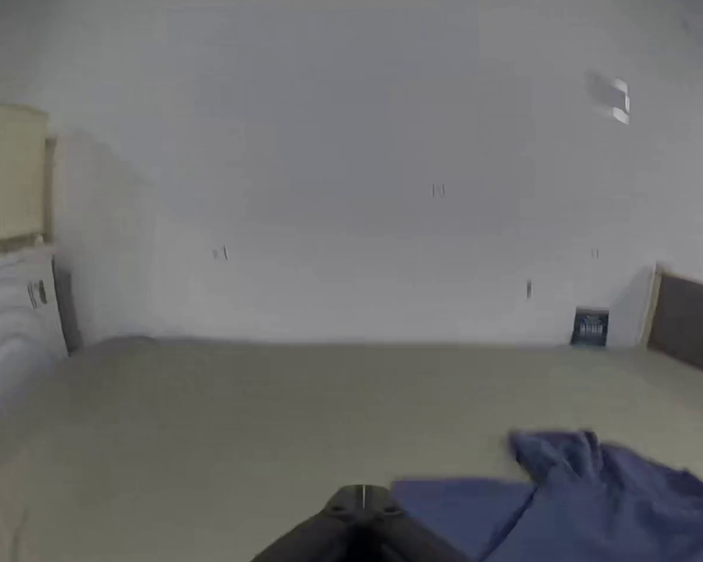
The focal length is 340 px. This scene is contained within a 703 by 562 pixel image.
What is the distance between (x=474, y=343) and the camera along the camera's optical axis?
99.0 centimetres

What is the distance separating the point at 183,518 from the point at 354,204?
33.42 inches

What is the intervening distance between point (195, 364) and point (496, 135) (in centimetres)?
108.1

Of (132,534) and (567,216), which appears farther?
(567,216)

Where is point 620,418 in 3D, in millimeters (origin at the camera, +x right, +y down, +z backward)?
(552, 252, -494)

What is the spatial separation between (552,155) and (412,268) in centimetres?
61.9

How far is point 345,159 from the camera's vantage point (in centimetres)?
93.2

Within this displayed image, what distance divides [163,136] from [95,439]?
874 millimetres

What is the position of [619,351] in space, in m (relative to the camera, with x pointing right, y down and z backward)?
(0.957, 0.202, -0.924)

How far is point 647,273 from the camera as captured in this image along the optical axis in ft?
3.300

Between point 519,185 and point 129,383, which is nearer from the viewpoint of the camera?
point 129,383

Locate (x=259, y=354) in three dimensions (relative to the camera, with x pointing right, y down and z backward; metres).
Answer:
(-0.249, 0.192, -0.860)

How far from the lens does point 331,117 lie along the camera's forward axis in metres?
0.911

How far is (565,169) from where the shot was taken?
948 millimetres

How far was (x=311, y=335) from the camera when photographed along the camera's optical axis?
3.290 ft

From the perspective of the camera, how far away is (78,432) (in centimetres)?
42.9

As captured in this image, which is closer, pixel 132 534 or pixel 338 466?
pixel 132 534

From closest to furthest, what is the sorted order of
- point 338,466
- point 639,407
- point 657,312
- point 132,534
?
1. point 132,534
2. point 338,466
3. point 639,407
4. point 657,312

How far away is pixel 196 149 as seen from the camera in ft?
2.984

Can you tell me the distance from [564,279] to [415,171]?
0.619 meters

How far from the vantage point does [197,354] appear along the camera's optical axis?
0.842 m

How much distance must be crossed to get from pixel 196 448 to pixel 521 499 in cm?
47.6

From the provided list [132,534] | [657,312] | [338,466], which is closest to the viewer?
[132,534]
